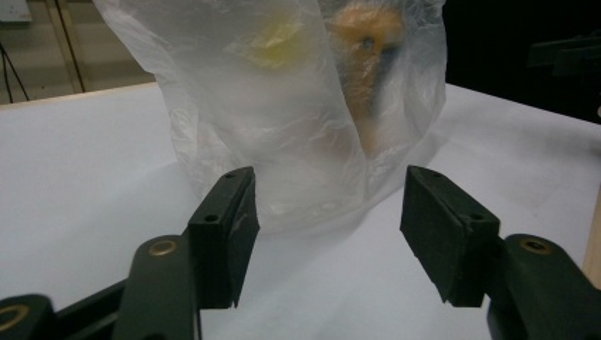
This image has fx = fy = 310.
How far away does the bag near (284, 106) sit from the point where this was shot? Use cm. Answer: Approximately 18.5 centimetres.
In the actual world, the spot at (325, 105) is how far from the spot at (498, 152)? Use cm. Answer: Approximately 26.2 centimetres.
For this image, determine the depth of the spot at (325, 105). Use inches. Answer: Approximately 7.7 inches.
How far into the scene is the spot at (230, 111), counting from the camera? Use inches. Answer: Approximately 7.0 inches.
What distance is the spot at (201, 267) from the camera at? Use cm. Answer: Approximately 7.2 centimetres.
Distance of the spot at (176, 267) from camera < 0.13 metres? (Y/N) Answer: Y.
